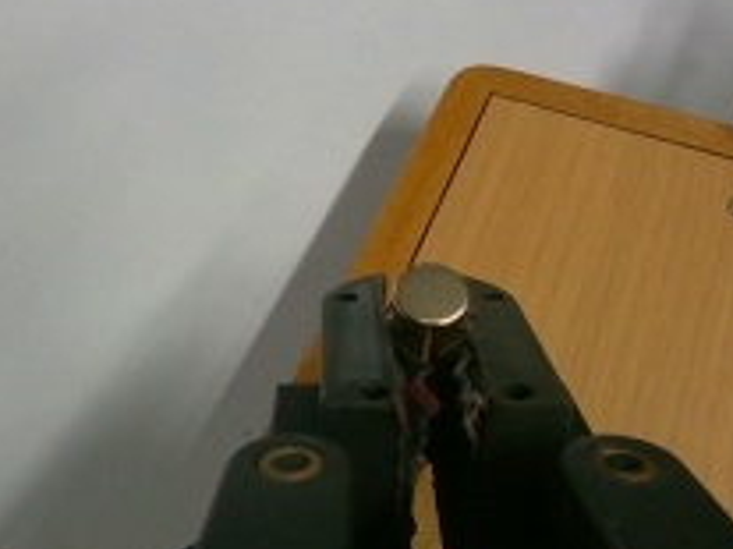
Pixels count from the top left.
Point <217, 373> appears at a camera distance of 133 mm.
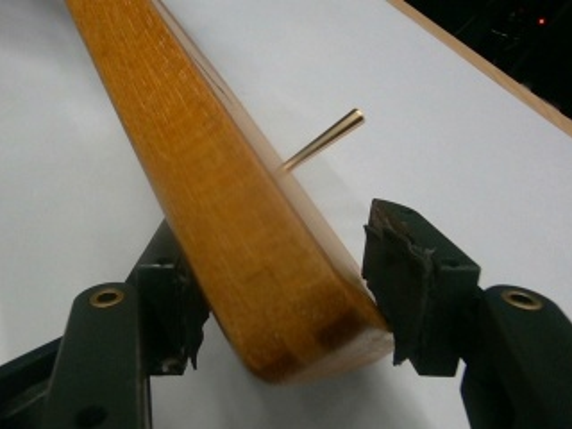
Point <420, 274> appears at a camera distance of 79 mm.
